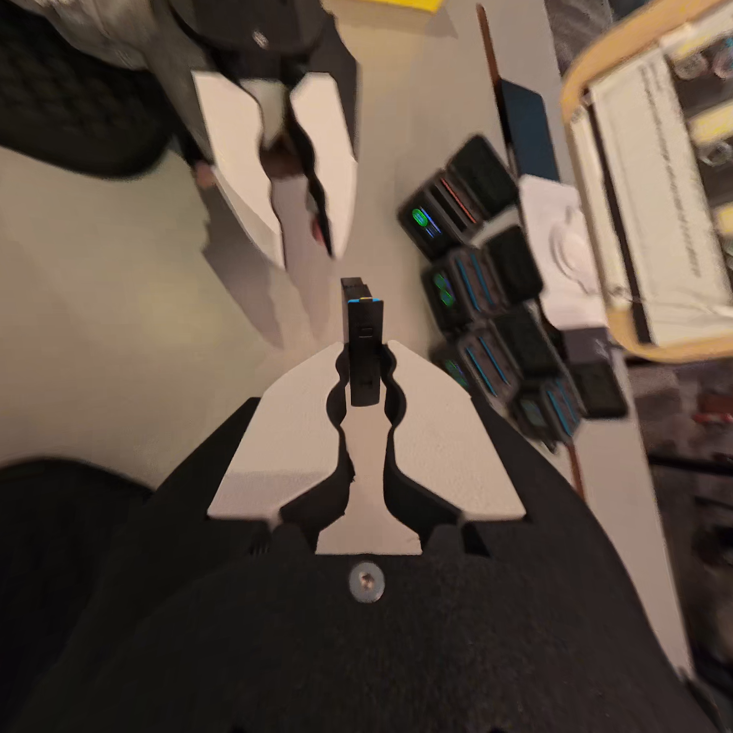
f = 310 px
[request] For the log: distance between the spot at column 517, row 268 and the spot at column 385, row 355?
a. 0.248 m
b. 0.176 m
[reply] a
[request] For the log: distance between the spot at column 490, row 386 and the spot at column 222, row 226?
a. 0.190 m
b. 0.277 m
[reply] b
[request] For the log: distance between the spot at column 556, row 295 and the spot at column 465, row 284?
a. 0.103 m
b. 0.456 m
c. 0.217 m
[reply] c
